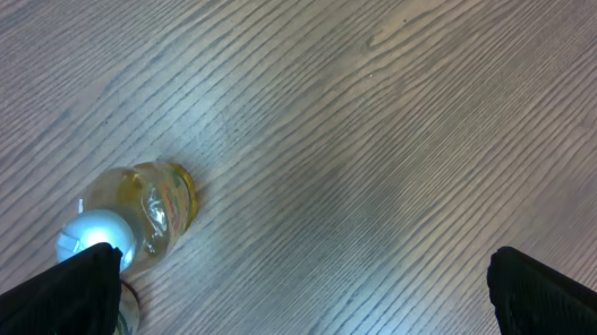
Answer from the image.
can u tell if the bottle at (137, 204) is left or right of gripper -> Left, no doubt.
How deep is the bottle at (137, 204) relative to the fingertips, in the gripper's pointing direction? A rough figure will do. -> About 8 cm.
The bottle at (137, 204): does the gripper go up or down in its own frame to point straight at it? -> It's down.
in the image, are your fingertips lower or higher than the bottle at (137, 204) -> In the image, the fingertips appear lower than the bottle at (137, 204).
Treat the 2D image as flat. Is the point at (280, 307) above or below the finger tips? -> In the 2D image, the point at (280, 307) is below the finger tips.
